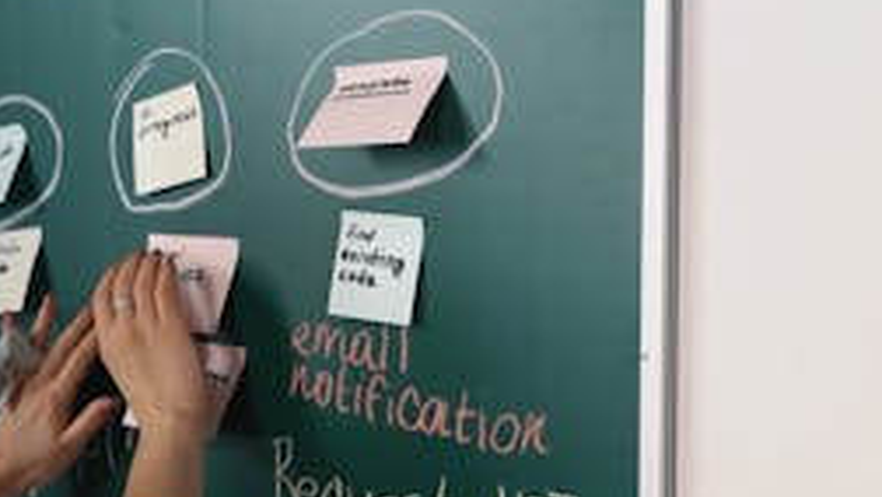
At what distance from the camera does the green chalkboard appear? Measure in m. 0.922
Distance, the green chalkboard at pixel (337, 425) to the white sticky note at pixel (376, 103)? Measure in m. 0.192
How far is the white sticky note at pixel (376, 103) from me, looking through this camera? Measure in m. 0.877
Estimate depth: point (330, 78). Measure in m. 0.908
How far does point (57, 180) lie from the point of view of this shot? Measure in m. 1.033
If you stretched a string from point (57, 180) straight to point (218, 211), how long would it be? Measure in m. 0.150
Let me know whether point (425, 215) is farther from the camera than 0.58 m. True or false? True.
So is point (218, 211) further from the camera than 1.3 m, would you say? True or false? False.
